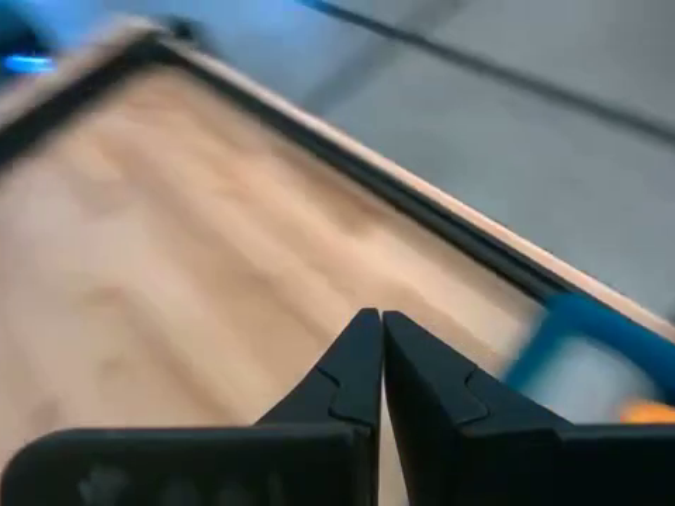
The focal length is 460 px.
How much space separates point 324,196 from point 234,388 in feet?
0.676

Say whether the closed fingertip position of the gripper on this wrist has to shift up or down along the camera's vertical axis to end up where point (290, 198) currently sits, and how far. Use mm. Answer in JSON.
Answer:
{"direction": "up", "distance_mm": 75}

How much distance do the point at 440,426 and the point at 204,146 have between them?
0.537 meters

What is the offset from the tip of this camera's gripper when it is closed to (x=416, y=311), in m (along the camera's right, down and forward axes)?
(0.053, 0.030, 0.271)

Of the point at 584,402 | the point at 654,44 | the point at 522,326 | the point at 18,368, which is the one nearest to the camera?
the point at 584,402

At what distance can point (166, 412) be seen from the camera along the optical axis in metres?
0.379

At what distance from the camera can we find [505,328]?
13.98 inches

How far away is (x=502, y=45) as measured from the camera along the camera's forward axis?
6.064 feet

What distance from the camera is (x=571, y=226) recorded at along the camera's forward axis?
4.381ft

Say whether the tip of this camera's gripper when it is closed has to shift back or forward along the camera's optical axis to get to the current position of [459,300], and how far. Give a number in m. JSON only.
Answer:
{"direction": "forward", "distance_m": 0.268}

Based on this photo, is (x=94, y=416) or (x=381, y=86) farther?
(x=381, y=86)

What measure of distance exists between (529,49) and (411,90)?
50.1 cm

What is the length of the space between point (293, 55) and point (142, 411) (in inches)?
81.51

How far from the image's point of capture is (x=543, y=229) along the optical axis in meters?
1.352

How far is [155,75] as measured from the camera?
0.663 meters

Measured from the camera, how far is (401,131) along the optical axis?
1723 mm

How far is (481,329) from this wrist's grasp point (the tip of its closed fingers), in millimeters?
273

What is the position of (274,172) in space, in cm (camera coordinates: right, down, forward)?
(-6.8, -8.9, 50.3)

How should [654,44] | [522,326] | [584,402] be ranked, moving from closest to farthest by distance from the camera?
[584,402], [522,326], [654,44]

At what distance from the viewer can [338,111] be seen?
1868mm

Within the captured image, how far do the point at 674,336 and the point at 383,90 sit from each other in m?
1.726

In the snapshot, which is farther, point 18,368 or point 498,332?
point 18,368

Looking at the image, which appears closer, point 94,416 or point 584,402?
point 584,402

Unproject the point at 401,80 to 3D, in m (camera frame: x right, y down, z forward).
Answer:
(0.267, -0.713, 1.881)

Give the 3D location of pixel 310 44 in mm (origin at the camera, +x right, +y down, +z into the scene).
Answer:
(-129, -998, 2179)

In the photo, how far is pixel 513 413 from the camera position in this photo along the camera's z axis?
6.0cm

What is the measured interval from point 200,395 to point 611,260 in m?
1.239
